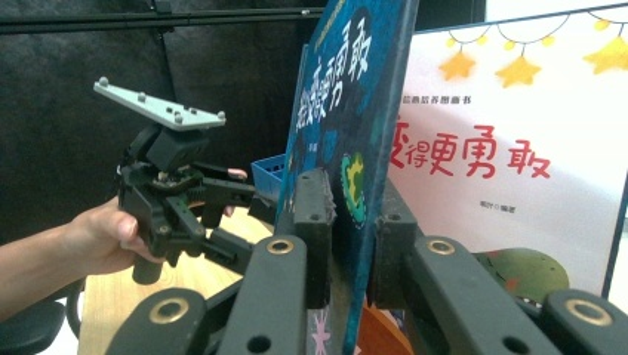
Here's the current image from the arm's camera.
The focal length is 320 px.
Which of pixel column 529, row 210 and pixel column 280, row 40 is at the front, depth-wise?
Answer:
Pixel column 529, row 210.
Which one is deeper in the image, pixel column 280, row 42 or pixel column 331, row 201?
Answer:
Pixel column 280, row 42.
From the camera's point of view, which is nearer: pixel column 356, row 266 or pixel column 222, row 17?
Answer:
Pixel column 356, row 266.
